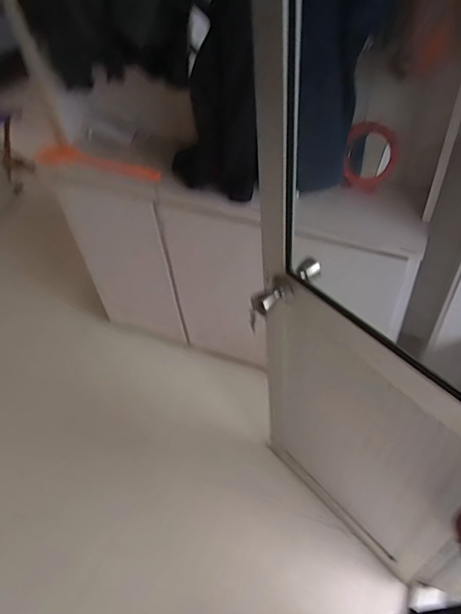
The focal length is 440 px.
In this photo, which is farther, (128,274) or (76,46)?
(128,274)

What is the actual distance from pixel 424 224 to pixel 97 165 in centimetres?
102.2

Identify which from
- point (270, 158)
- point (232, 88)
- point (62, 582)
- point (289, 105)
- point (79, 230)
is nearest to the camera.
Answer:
point (289, 105)

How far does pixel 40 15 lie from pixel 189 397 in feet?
4.127

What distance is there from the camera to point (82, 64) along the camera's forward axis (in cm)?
132.2

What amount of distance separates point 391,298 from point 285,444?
558 mm

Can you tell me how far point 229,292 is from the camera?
152.0cm

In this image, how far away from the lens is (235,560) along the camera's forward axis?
4.574 feet

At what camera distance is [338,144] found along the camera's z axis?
47.43 inches

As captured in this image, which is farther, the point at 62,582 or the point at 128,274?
the point at 128,274

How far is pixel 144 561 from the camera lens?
4.717 ft

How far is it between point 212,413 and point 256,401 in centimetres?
17.6

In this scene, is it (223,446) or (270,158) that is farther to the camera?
(223,446)

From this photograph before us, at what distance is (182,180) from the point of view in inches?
52.59

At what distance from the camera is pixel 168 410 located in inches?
68.11

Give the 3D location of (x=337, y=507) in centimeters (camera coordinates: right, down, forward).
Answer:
(33.5, 61.8, 134.2)

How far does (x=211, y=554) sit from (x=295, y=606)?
0.299 m

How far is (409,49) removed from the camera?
1042mm

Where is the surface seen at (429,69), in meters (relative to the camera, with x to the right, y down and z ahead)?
(0.505, -0.604, 1.052)

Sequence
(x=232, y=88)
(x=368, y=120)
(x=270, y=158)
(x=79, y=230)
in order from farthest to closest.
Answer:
(x=79, y=230) > (x=368, y=120) > (x=232, y=88) > (x=270, y=158)

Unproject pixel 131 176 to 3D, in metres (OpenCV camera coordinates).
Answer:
(-0.295, -0.405, 1.428)

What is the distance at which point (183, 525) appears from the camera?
149.6cm

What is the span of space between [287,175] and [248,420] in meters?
1.100
